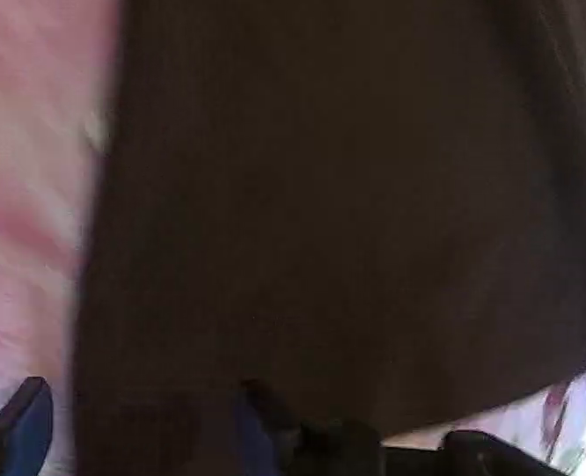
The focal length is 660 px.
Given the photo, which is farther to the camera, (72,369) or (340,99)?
(340,99)

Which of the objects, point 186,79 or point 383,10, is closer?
point 186,79

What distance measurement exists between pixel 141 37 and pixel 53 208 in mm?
58

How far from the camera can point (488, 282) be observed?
0.285 metres

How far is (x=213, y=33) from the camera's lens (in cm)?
19.8

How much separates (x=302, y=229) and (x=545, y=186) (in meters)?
0.168

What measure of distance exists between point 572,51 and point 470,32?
0.320 feet

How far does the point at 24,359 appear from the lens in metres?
0.157

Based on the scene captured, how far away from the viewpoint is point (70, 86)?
165 millimetres

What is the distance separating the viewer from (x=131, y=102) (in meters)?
0.178

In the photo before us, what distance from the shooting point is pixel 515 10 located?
1.013 ft

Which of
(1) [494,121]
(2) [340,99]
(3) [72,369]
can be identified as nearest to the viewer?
(3) [72,369]

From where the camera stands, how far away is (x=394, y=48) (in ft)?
0.843

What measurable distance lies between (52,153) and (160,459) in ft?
0.313

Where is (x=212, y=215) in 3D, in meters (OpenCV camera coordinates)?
(-0.024, -0.007, 0.198)

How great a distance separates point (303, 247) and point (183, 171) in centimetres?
5.2

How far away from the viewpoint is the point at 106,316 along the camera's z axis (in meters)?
0.174

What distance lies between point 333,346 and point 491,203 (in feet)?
0.377

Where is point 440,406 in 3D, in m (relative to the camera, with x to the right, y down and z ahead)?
(0.064, 0.070, 0.266)

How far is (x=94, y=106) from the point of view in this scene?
170mm

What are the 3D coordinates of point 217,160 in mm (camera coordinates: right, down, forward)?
(-23, -24, 199)

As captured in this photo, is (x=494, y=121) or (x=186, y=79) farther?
(x=494, y=121)

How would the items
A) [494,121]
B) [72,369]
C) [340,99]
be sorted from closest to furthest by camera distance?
[72,369], [340,99], [494,121]
